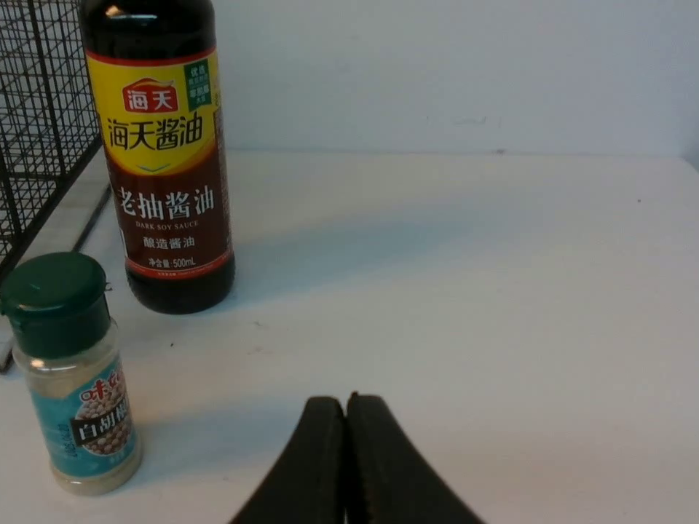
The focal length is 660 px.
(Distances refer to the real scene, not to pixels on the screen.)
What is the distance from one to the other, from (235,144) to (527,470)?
407mm

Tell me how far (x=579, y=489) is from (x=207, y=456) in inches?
6.63

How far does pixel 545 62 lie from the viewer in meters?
0.56

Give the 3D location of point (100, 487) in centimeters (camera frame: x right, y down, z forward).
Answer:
(-10.6, 9.7, 27.9)

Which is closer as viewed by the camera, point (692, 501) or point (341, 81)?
point (692, 501)

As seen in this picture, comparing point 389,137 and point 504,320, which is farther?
point 389,137

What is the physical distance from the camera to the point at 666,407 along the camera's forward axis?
344 millimetres

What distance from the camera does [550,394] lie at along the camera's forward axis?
1.142 ft

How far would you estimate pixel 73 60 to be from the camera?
0.51 meters

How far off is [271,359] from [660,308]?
24.3cm

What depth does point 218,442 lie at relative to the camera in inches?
12.22

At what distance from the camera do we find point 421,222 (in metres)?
0.50

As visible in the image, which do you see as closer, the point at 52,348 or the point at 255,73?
the point at 52,348

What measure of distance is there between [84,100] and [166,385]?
0.30 m

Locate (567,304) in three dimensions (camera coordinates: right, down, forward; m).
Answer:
(0.136, 0.027, 0.418)

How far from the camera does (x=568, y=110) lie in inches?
23.09

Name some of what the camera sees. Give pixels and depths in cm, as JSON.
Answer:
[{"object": "shaker", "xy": [77, 378], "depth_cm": 24.3}, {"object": "brown-necked bottle", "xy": [164, 167], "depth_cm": 33.4}]

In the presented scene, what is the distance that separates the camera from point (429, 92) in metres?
0.57
